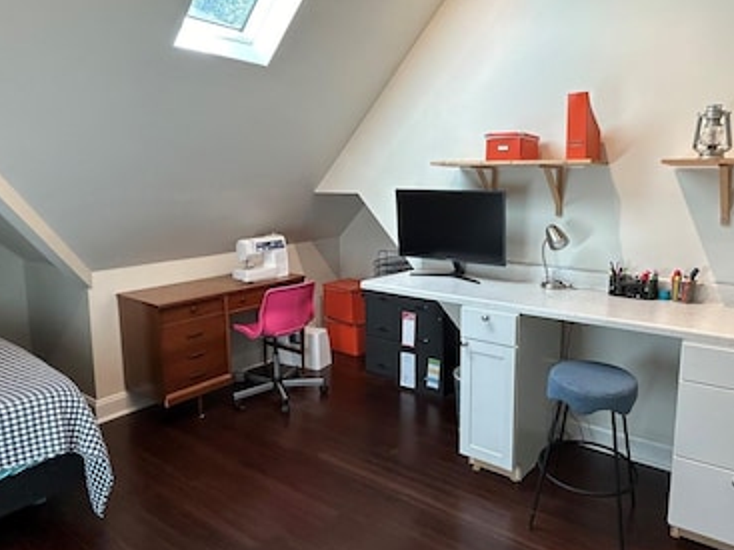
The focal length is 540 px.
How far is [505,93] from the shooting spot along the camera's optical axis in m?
2.94

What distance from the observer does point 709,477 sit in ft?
6.58

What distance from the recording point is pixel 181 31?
252cm

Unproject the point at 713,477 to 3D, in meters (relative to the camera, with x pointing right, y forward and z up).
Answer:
(1.35, 1.99, -0.78)

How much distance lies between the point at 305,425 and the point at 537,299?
1618 mm

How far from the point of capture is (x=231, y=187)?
358 cm

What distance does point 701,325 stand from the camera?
203 cm

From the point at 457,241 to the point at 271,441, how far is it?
1543 mm

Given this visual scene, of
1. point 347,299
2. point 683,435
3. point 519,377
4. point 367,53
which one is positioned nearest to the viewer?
point 683,435

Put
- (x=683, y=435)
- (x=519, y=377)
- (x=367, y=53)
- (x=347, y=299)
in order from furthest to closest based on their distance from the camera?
(x=347, y=299)
(x=367, y=53)
(x=519, y=377)
(x=683, y=435)

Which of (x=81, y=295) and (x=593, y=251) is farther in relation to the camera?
(x=81, y=295)

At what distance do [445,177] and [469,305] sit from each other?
3.31ft

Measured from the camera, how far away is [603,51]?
255 cm

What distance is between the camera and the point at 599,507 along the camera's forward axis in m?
2.39

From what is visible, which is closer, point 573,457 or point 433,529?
point 433,529

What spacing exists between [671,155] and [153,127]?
2545mm

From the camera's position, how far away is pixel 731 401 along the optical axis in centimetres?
190

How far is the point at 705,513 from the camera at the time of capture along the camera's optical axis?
203cm

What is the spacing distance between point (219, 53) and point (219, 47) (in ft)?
0.18

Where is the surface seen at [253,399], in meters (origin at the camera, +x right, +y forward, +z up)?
(-0.73, 3.78, -0.81)

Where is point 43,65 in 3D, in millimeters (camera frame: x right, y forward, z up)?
(-1266, 2292, 842)

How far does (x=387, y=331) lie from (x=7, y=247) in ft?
8.39

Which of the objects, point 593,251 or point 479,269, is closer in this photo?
point 593,251
